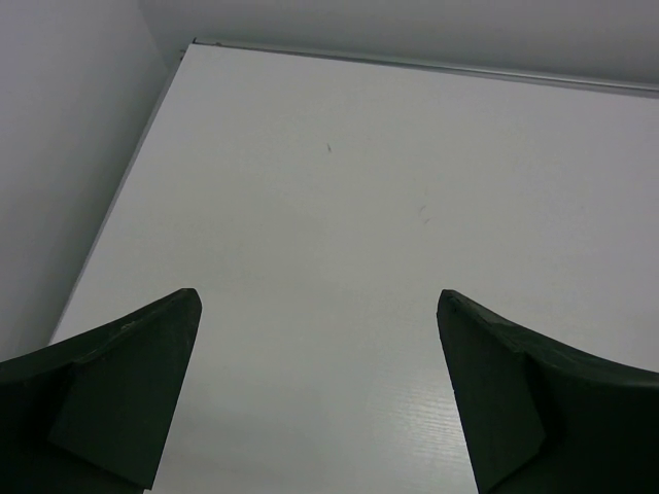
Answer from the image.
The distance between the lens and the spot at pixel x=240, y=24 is 0.611 metres.
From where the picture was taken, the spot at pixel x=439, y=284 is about 0.416 metres away.
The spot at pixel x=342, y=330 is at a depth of 0.394 metres.
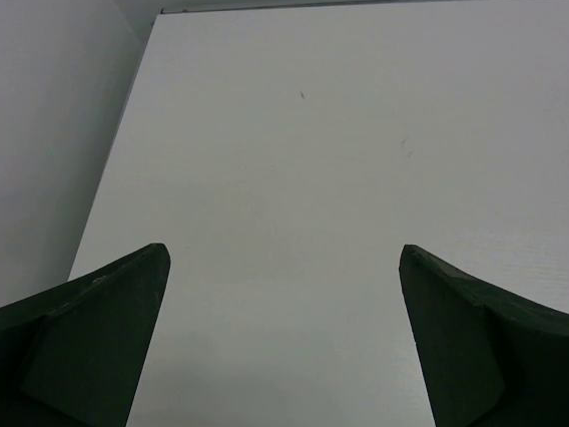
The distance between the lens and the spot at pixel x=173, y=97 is 0.512 metres.
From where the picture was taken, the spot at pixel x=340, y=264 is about 0.380 metres away.
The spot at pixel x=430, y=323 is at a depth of 0.116 metres.
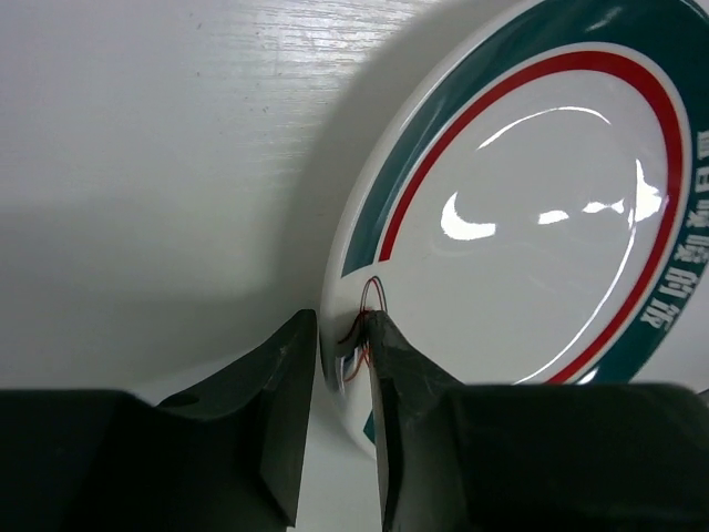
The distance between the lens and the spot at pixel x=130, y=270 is 0.114 metres.
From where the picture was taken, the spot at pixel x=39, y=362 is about 0.113 metres away.
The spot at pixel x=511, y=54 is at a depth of 0.130 metres.
